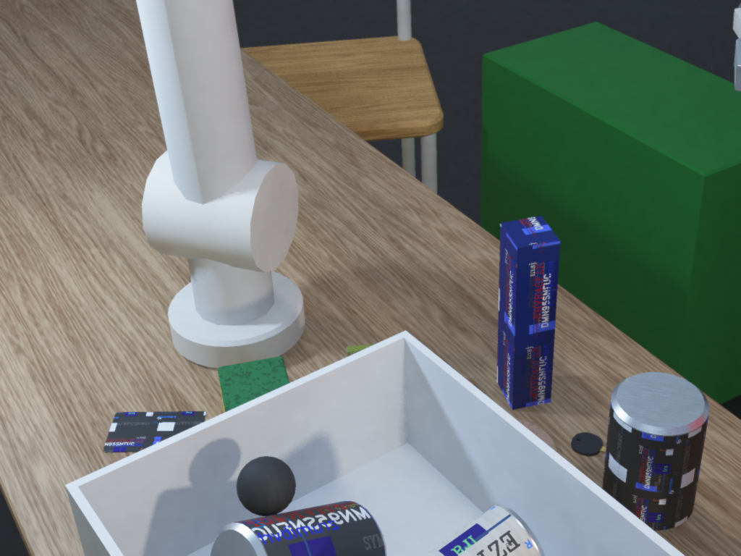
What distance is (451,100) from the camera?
3.100m

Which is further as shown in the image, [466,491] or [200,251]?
[200,251]

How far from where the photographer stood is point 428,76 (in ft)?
6.964

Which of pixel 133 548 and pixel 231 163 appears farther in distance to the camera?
pixel 231 163

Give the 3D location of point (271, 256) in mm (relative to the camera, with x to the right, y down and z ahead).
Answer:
(-93, -20, 1046)

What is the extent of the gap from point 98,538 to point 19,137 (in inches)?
36.27

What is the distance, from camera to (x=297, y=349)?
110.7 cm

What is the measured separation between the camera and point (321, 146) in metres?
1.471

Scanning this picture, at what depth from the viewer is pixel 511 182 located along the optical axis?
2.130 m

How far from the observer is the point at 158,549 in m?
0.863

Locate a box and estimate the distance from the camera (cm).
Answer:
[527, 310], 95.5 cm

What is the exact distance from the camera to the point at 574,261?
2.029 metres

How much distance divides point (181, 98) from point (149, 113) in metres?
0.663

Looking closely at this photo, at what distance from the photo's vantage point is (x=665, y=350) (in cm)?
187.8

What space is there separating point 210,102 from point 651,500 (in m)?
0.489

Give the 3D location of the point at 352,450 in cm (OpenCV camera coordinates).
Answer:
(-1.5, 14.7, 94.3)

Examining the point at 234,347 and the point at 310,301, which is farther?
the point at 310,301

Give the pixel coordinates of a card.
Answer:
[147, 428]

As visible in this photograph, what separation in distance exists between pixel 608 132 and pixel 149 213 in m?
1.012
